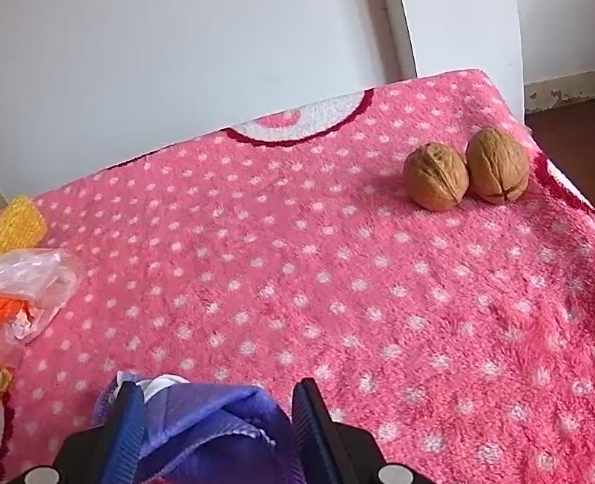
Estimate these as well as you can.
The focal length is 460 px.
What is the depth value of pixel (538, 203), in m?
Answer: 0.201 m
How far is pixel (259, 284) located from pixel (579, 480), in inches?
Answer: 6.3 in
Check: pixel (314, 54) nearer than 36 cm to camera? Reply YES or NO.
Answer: NO
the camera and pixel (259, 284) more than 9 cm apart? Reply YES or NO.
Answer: YES
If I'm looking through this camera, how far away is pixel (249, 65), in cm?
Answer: 89.9 cm
